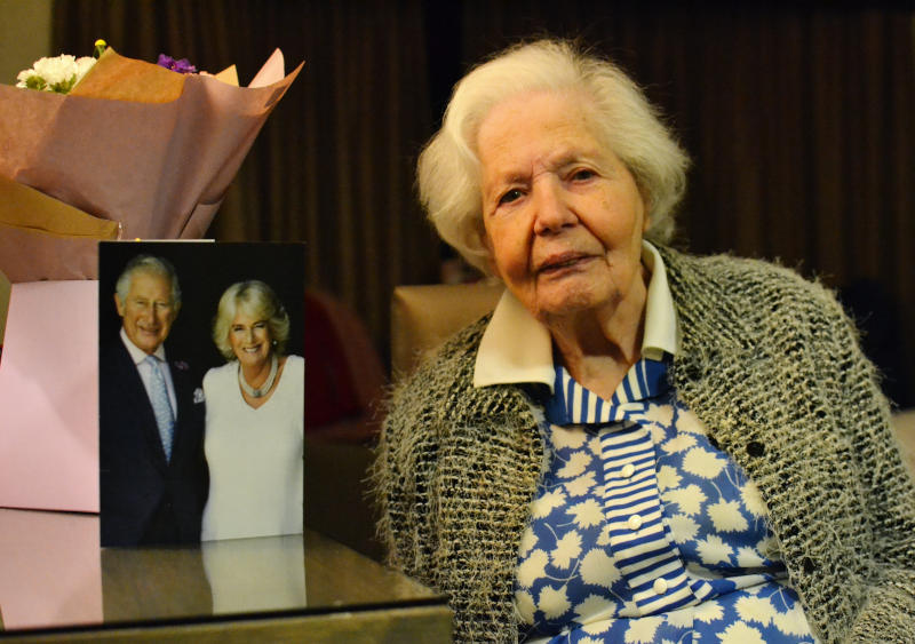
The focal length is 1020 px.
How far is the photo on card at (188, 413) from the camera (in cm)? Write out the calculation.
Edges: (198, 241), (198, 544)
True span ≈ 24.4 cm
Span in pixels = 544 - 241 = 303 px
Distance = focal length × true span / span in pixels = 1020 × 24.4 / 303 = 82.1 cm
